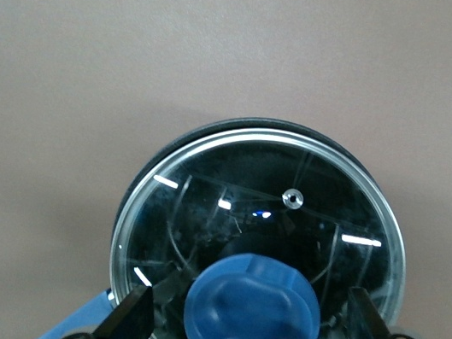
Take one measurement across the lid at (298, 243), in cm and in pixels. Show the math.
True size ≈ 16.7 cm
Opposite edges: (112, 245), (401, 242)
Apparent size = √((401 - 112)² + (245 - 242)²) = 289 px
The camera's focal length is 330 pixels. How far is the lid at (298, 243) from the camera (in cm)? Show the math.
Depth = focal length × true size / apparent size = 330 × 16.7 / 289 = 19.1 cm
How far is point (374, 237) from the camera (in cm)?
18.3
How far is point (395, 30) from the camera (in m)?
0.256
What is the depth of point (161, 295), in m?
0.192
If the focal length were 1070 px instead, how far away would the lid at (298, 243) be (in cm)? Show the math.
Depth = focal length × true size / apparent size = 1070 × 16.7 / 289 = 61.8 cm
